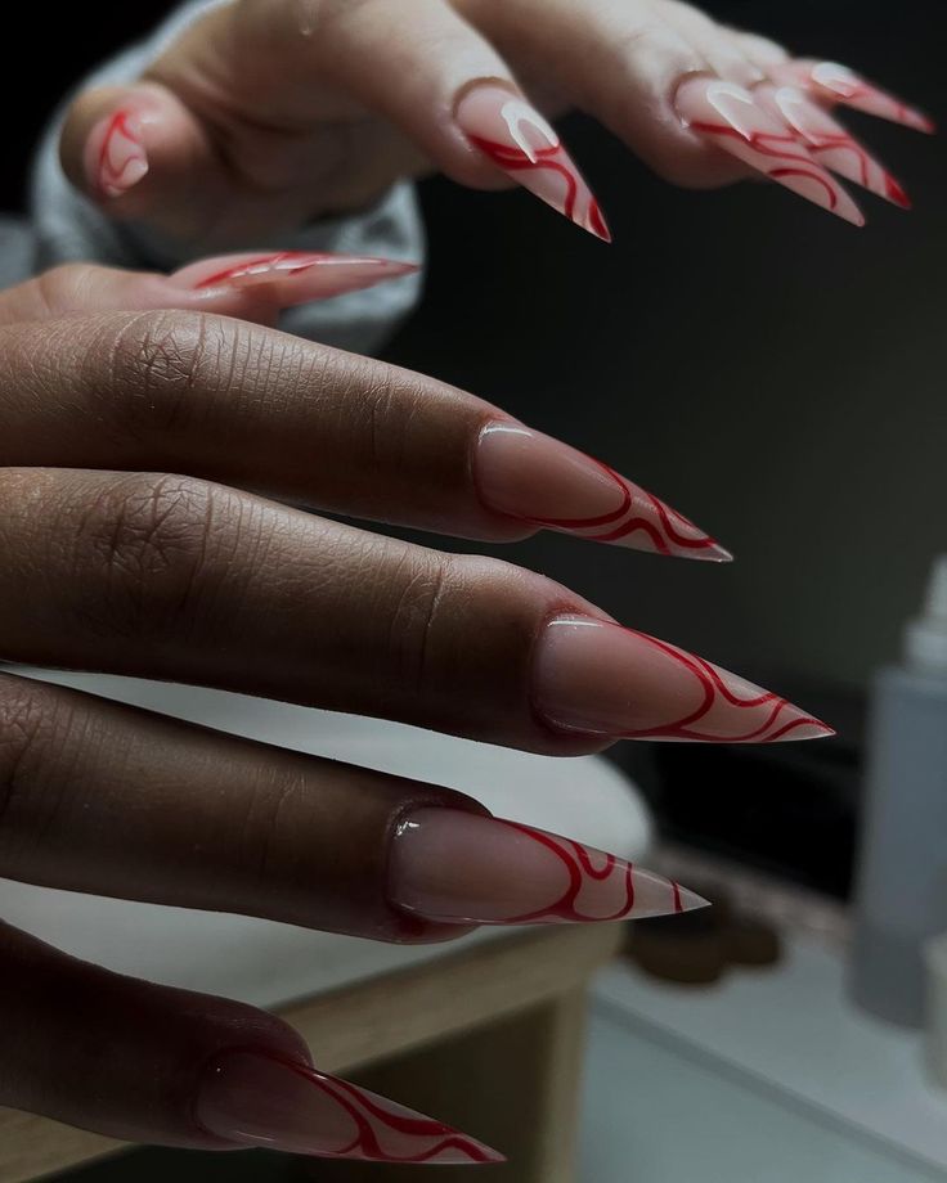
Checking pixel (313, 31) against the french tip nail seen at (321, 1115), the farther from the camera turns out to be pixel (313, 31).
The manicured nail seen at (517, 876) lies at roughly sixteen centimetres from the camera.
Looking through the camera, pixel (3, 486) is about sixteen centimetres away.
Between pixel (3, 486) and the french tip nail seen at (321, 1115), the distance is seven centimetres.
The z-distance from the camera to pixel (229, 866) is fifteen centimetres.
